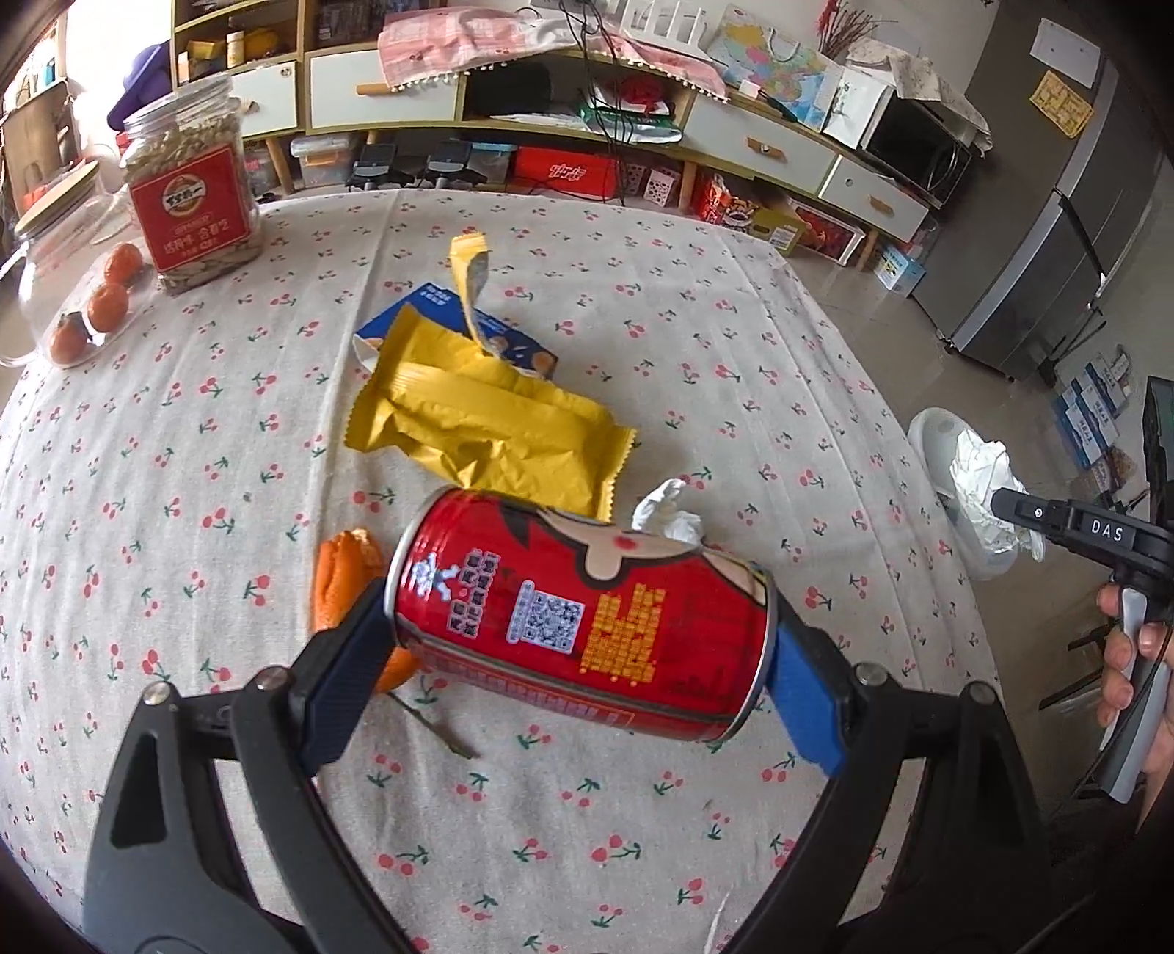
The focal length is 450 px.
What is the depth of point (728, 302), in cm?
31.8
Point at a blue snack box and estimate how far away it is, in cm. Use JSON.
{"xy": [430, 299], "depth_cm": 22.2}
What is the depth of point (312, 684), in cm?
6.7
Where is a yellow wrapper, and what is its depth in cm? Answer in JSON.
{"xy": [483, 425], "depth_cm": 18.4}
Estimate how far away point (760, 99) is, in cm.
83.5
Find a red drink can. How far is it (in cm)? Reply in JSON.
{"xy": [569, 614], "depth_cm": 8.8}
